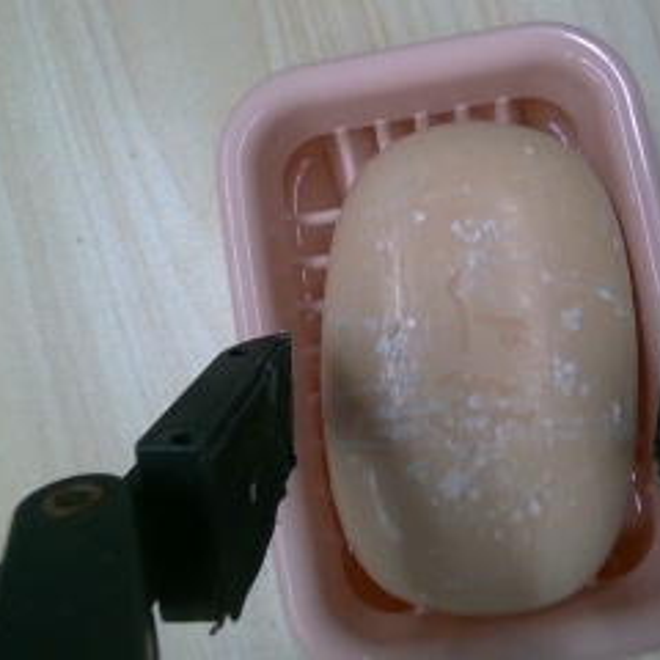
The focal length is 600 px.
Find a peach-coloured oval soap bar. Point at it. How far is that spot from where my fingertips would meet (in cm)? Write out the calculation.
Where the fingertips would meet: pixel (464, 364), depth ≈ 11.2 cm
Peach-coloured oval soap bar: pixel (479, 336), depth ≈ 10.3 cm
Forward = object depth - fingertip depth = 10.3 - 11.2 = -0.9 cm
Right of the fingertips ≈ 0.2 cm
Down from the fingertips ≈ -0.5 cm
Straight-line distance = √(forward² + right² + down²) = √((-0.9)² + 0.2² + (-0.5)²) = 1.0 cm
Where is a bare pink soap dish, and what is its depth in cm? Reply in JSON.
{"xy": [532, 75], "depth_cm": 11.9}
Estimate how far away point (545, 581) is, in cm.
10.6
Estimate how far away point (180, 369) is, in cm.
15.0
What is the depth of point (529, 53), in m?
0.117
